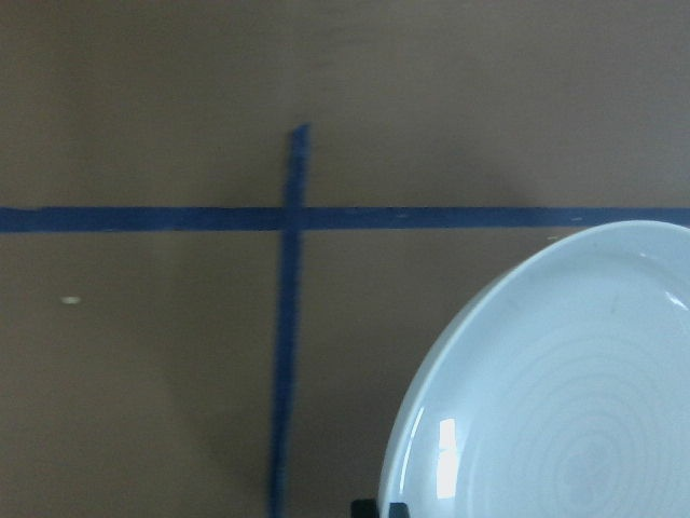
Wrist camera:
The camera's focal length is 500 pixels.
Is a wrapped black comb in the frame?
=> No.
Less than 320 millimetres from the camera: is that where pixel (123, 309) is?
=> Yes.
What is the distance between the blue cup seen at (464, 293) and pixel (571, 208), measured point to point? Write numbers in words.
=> Blue cup not found.
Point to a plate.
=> (571, 410)
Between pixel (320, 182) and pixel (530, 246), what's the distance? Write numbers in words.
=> One hundred six millimetres.
